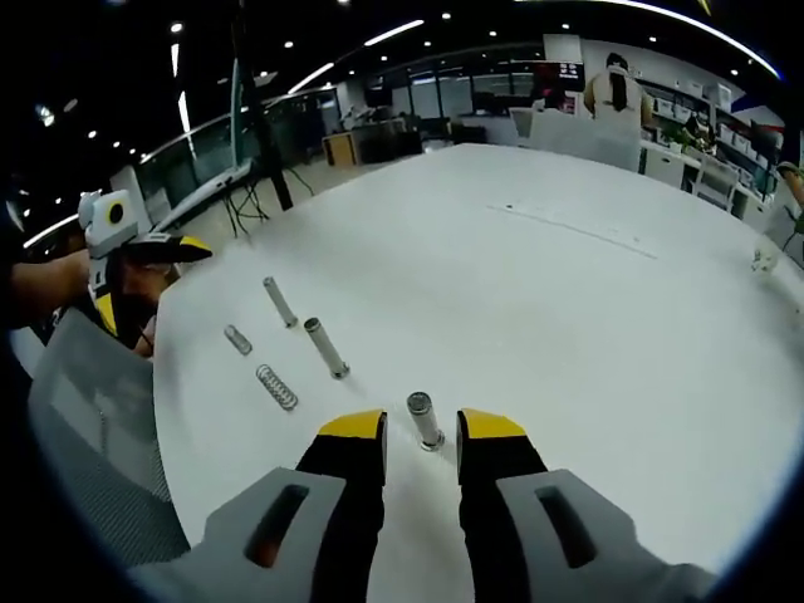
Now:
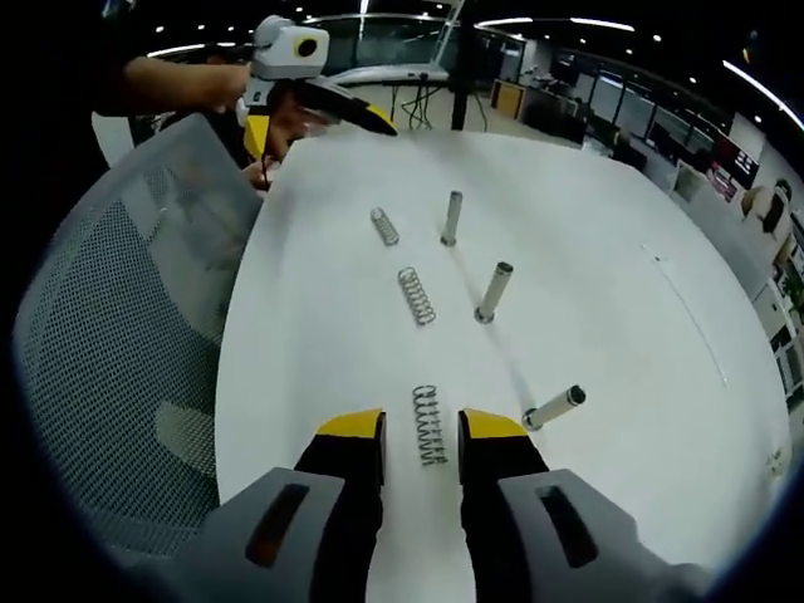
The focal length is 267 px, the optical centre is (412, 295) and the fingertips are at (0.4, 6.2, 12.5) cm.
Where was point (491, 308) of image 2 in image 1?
[339, 362]
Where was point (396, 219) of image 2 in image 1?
[244, 327]
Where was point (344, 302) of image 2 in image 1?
[231, 420]
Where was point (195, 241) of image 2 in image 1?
[130, 424]
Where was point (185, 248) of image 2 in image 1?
[127, 434]
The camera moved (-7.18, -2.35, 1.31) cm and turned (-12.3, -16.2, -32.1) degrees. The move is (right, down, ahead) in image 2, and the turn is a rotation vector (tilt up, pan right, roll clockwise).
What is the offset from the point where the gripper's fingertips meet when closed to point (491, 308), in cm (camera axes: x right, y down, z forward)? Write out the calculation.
Same point in image 1: (339, 362)
Lens distortion: too large to triangulate
Depth by eye ≈ 19.7 cm
Right of the camera ≈ 6.0 cm
Down from the camera ≈ 1.0 cm
From the fingertips = (right, down, depth) − fingertips = (6.0, 1.0, 19.7) − (0.4, 6.2, 12.5) = (5.6, -5.2, 7.2) cm
If I closed now, would that point be between the fingertips? no
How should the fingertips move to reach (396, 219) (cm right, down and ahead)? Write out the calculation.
Same point in image 1: (244, 327)
Lens distortion: too large to triangulate
Depth by eye ≈ 29.2 cm
Right of the camera ≈ -1.9 cm
Down from the camera ≈ -8.6 cm
From the fingertips = (right, down, depth) − fingertips = (-1.9, -8.6, 29.2) − (0.4, 6.2, 12.5) = (-2.3, -14.8, 16.7) cm
If I closed now, would that point be between the fingertips? no
